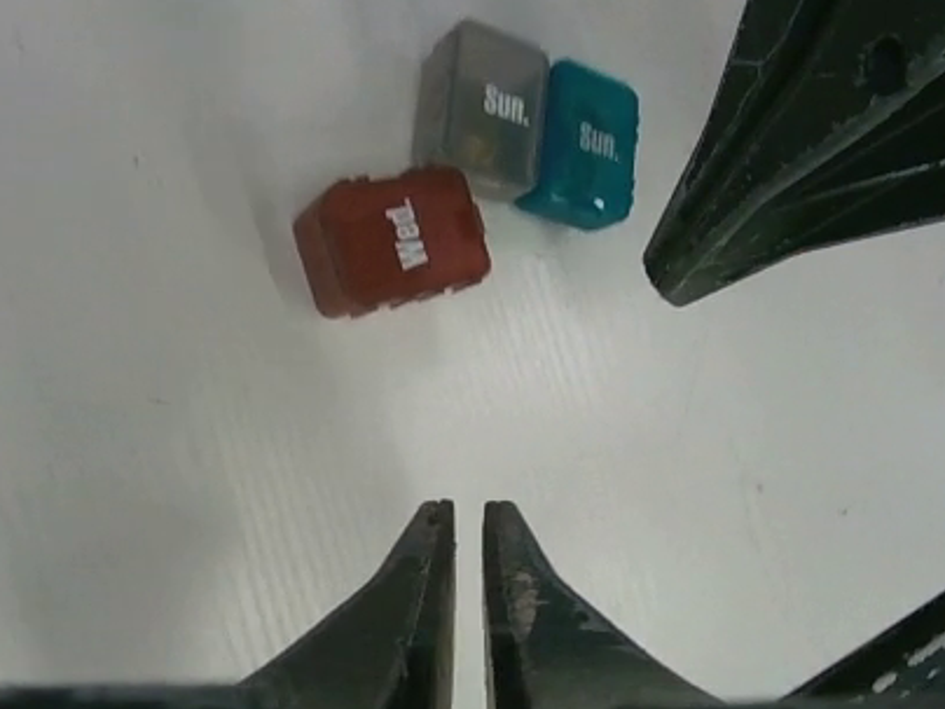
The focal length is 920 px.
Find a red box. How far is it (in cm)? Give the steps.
Position in the image: (384, 242)
Edges: (303, 260), (477, 214)
Size in pixels = √((477 − 303)² + (260 − 214)²) = 180 px
Physical size ≈ 4.2 cm
Distance from the camera = focal length × physical size ÷ size in pixels = 920 × 4.2 ÷ 180 = 21.5 cm
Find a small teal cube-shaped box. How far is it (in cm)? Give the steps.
Position in the image: (588, 160)
Edges: (569, 223), (606, 75)
Size in pixels = √((606 − 569)² + (223 − 75)²) = 153 px
Physical size ≈ 4.1 cm
Distance from the camera = focal length × physical size ÷ size in pixels = 920 × 4.1 ÷ 153 = 24.7 cm
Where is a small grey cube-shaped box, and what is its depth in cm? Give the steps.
Position in the image: (483, 87)
Edges: (420, 101), (543, 118)
Size in pixels = √((543 − 420)² + (118 − 101)²) = 124 px
Physical size ≈ 3.1 cm
Distance from the camera = focal length × physical size ÷ size in pixels = 920 × 3.1 ÷ 124 = 23.0 cm
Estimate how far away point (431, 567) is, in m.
0.111
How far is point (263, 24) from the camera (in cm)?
21.7
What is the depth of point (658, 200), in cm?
27.5
